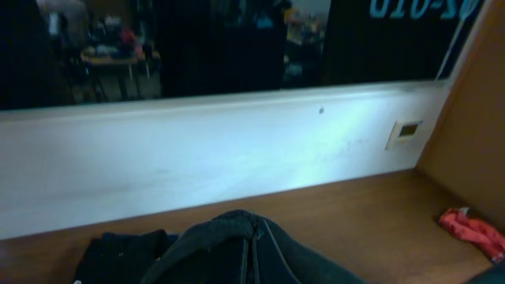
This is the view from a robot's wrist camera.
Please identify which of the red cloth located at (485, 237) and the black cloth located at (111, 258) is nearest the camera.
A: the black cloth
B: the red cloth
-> A
